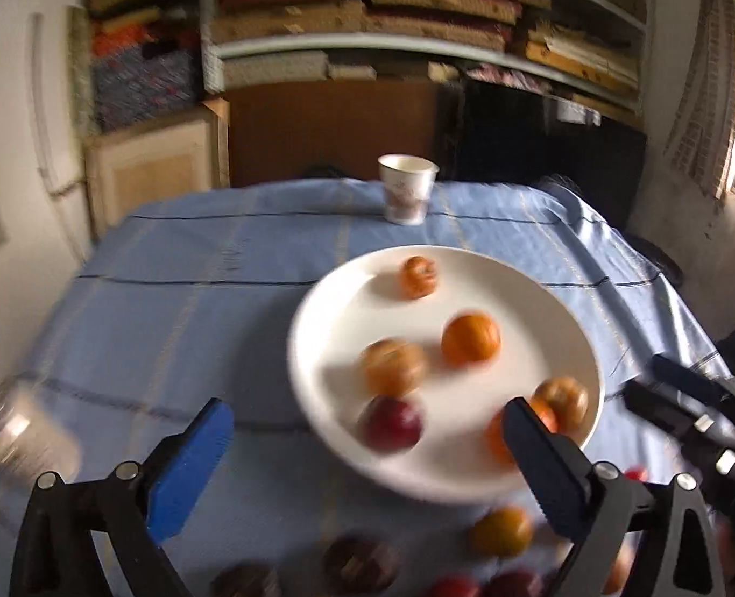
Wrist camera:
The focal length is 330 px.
Estimate the distance from the camera to the surface at (444,150). Roughly is fine. Reply in plain English.
Answer: In this image, the depth of the surface at (444,150) is roughly 117 cm.
Looking at this photo, is the surface at (637,443) or the surface at (595,548) farther from where the picture was taken? Reply in plain English.
Answer: Of the surface at (637,443) and the surface at (595,548), the more remote from the camera is the surface at (637,443).
Tell me the distance from the viewpoint to the surface at (499,189). Roughly is fine. Reply in plain English.
Answer: The camera sees the surface at (499,189) at a depth of 55 cm.
Tell me: the surface at (361,148) or the surface at (535,369), which is nearer the camera? Reply in plain English.
Answer: Of the surface at (535,369) and the surface at (361,148), the one nearer the lens is the surface at (535,369).
Estimate the real-world distance between the surface at (595,548) and the surface at (381,68). Roughly is fine. Reply in plain English.
Answer: The real-world distance between the surface at (595,548) and the surface at (381,68) is approximately 141 cm.
How much distance separates the camera from the surface at (381,68)? Roughly is fine. Reply in plain English.
Answer: The surface at (381,68) is at a depth of 107 cm.
